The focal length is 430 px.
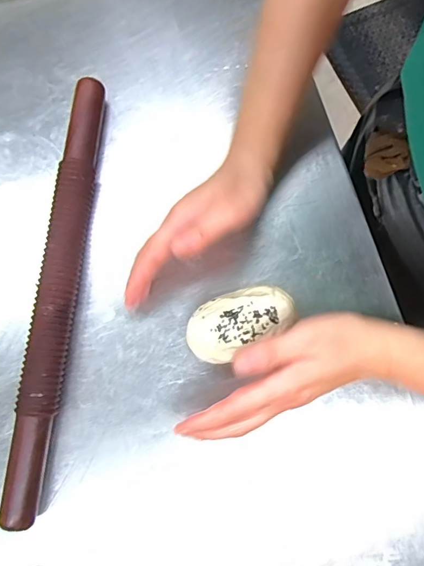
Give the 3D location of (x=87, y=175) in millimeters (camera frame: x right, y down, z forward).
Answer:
(-115, -98, 394)

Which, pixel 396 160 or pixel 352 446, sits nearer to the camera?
pixel 396 160

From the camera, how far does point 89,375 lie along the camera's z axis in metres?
0.38

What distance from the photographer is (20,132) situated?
0.43 m

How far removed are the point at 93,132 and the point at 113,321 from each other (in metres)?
0.18

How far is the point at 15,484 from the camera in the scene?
33.8 cm

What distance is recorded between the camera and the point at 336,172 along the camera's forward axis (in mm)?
419

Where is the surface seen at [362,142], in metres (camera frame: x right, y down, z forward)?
(0.163, -0.153, 0.465)

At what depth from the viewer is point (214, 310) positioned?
0.36 metres

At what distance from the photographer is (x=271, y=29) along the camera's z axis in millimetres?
325

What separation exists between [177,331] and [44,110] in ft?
0.87

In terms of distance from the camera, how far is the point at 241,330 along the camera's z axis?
342 millimetres

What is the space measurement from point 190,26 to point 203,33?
0.052 ft

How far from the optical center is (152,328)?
39.3 cm

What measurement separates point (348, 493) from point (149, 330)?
0.24 meters

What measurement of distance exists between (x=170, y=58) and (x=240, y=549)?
0.48 metres

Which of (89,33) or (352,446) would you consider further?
(89,33)

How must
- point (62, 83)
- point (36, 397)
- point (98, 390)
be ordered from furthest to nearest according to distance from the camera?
point (62, 83), point (98, 390), point (36, 397)

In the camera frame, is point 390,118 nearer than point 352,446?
Yes

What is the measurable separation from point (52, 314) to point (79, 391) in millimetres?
74

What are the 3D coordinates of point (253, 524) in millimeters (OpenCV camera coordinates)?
(37, 214, 375)

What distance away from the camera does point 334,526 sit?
373 millimetres

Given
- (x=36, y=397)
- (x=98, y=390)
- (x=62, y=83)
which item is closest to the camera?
(x=36, y=397)
